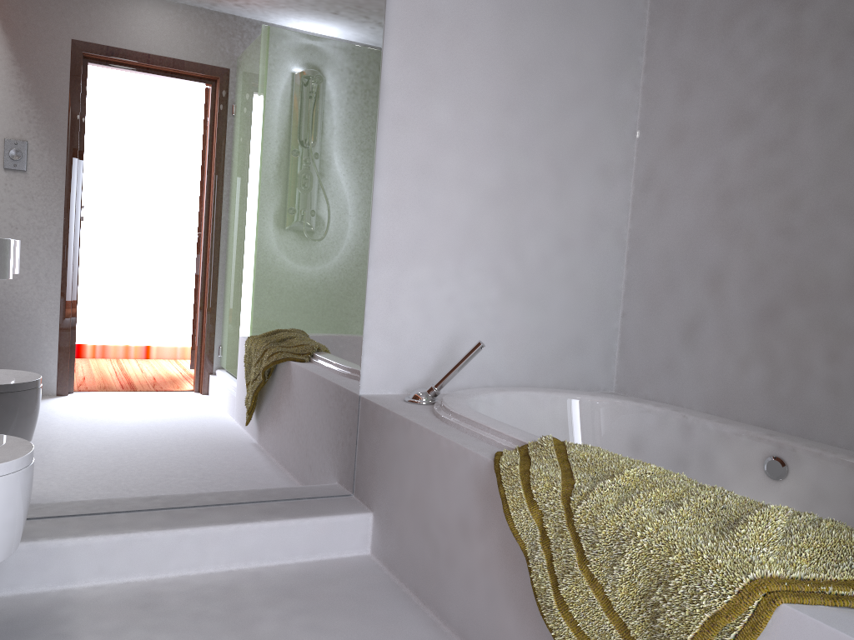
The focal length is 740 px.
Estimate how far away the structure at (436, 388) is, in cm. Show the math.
Edge pixels: (408, 402), (484, 344)
Physical size ≈ 29.8 cm
Size in pixels = sqrt((484 - 408)^2 + (402 - 344)^2) = 96 px
Distance = focal length * physical size / size in pixels = 740 * 29.8 / 96 = 229.7 cm
